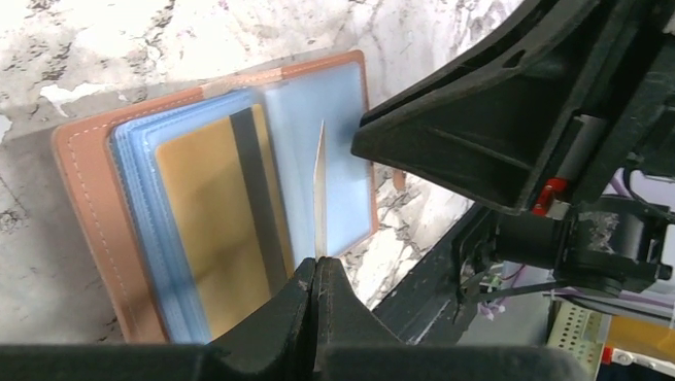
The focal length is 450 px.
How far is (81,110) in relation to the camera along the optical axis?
0.449 feet

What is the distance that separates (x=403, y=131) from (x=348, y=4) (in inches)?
3.16

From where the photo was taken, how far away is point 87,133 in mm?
128

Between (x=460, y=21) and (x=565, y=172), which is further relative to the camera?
(x=460, y=21)

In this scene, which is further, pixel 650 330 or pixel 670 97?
pixel 650 330

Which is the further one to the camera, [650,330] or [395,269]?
[650,330]

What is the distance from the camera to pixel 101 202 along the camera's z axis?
13.0cm

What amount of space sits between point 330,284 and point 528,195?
113 millimetres

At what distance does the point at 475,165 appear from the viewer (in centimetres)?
19.7

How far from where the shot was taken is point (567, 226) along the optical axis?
16.24 inches

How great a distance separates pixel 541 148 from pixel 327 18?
0.118 meters

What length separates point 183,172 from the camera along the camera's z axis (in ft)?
0.481

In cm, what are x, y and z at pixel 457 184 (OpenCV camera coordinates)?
(5.4, -0.2, 20.2)

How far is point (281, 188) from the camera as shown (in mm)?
188

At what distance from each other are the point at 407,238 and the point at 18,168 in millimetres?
248

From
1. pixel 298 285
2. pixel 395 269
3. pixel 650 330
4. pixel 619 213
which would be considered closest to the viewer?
pixel 298 285

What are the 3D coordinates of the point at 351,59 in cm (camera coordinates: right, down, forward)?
(0.7, -6.5, 22.4)

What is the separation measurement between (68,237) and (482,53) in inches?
6.80

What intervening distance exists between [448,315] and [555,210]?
0.245 metres

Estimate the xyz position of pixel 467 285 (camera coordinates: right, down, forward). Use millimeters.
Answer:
(122, 90, 414)

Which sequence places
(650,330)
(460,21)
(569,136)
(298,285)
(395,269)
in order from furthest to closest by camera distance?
(650,330)
(460,21)
(395,269)
(569,136)
(298,285)

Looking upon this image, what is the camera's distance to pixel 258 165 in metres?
0.174

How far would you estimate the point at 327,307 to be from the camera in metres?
0.097
